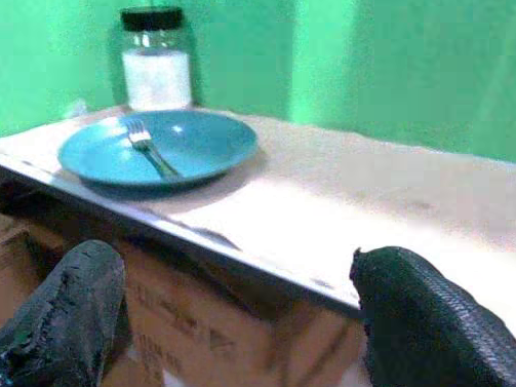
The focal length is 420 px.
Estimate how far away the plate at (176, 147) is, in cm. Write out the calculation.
Real span ~ 21.6 cm
Endpoints: (58, 154), (256, 143)
Span in pixels = sqrt((256 - 58)**2 + (154 - 143)**2) = 198 px
Distance from the camera = focal length * real span / span in pixels = 420 * 21.6 / 198 = 45.8 cm
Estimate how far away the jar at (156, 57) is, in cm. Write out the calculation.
Real span ~ 10.1 cm
Endpoints: (122, 59), (189, 56)
Span in pixels = sqrt((189 - 122)**2 + (59 - 56)**2) = 67 px
Distance from the camera = focal length * real span / span in pixels = 420 * 10.1 / 67 = 63.3 cm
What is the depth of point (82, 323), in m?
0.073
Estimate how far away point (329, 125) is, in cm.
56.5
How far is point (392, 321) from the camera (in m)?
0.082
